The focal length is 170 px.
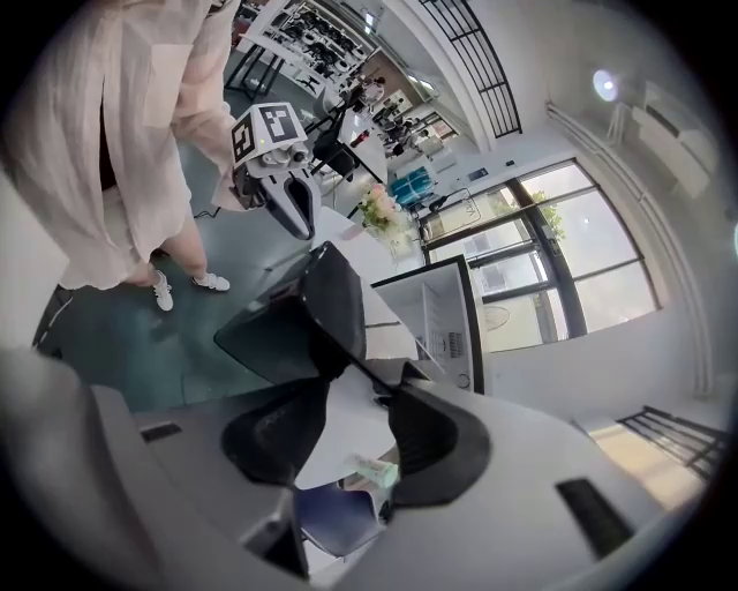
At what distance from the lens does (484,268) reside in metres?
3.02

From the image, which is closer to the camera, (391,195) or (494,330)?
(494,330)

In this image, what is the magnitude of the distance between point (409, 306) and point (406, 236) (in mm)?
3241

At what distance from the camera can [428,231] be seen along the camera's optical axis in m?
4.11

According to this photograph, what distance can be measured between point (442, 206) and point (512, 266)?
2.19 m

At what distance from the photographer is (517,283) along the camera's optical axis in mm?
2537

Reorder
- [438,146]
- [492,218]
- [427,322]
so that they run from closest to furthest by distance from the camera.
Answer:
[427,322] → [492,218] → [438,146]

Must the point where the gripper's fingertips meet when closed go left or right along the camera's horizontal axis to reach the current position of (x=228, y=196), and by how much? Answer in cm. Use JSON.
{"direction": "left", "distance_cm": 20.0}

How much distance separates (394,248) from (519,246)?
8.131 feet

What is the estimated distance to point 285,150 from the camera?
17.9 centimetres

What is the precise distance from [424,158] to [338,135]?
3.90 metres

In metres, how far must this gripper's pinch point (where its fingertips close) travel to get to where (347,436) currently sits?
0.71

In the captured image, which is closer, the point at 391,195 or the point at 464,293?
the point at 464,293

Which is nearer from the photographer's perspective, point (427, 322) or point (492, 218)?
point (427, 322)

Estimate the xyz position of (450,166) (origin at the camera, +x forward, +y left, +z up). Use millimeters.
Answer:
(3683, -2375, 3291)

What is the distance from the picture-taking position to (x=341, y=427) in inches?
22.69

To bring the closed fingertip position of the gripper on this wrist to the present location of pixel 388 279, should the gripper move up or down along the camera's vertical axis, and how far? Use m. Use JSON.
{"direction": "up", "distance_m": 0.094}

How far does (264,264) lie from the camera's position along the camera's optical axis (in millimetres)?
1245

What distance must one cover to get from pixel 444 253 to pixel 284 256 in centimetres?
352.8

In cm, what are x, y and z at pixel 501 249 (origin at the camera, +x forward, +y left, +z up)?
(283.7, -278.9, 83.7)

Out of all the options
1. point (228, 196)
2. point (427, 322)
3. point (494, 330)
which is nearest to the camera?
point (228, 196)

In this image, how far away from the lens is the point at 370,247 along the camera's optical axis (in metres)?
1.01

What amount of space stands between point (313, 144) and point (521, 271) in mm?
4047

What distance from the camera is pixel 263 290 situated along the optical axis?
46.97 inches

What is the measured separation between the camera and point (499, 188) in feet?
9.79

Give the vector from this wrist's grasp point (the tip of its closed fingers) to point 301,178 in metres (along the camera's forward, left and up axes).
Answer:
(0.119, 0.079, 0.223)

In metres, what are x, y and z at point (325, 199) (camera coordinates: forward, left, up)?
(1.952, 0.412, 1.133)
